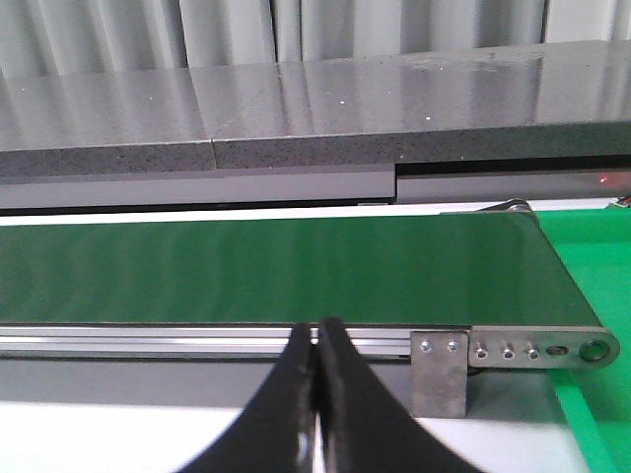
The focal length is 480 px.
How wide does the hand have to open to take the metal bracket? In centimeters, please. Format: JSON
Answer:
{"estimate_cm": 3.3}
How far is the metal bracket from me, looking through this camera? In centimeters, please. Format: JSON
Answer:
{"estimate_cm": 29.5}
